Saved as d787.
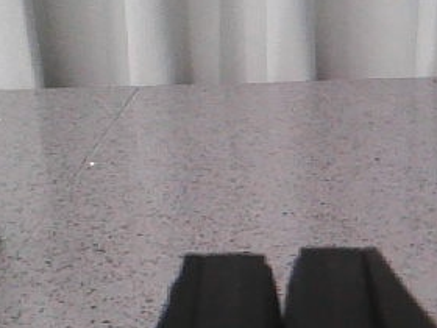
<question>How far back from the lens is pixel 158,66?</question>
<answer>0.720 m.</answer>
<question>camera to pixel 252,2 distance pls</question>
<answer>0.699 m.</answer>
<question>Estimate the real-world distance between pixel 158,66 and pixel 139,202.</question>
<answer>0.274 m.</answer>
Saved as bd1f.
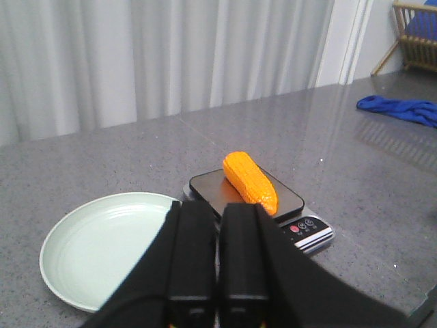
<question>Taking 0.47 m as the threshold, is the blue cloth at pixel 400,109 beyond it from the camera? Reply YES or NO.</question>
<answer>YES.</answer>
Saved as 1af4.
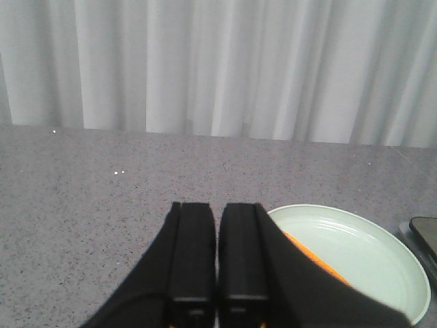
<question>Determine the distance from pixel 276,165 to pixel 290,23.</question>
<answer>0.282 m.</answer>
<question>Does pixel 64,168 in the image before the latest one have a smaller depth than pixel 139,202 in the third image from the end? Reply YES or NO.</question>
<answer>NO.</answer>
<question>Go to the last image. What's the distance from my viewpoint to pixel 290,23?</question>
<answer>0.663 m.</answer>
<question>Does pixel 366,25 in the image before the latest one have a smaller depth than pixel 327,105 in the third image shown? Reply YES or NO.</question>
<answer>NO.</answer>
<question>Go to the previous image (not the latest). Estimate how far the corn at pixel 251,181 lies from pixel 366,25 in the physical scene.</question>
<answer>0.892 m.</answer>
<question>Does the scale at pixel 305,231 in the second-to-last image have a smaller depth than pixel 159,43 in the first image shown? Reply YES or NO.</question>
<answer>YES.</answer>
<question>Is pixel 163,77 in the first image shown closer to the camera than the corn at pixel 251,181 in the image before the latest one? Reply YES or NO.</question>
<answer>NO.</answer>
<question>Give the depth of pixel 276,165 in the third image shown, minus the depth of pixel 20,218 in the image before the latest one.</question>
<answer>0.169 m.</answer>
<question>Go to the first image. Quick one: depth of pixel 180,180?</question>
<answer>0.498 m.</answer>
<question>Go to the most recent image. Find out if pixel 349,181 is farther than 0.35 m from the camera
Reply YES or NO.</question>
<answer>YES.</answer>
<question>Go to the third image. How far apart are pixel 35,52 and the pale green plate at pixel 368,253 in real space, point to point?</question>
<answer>0.685 m.</answer>
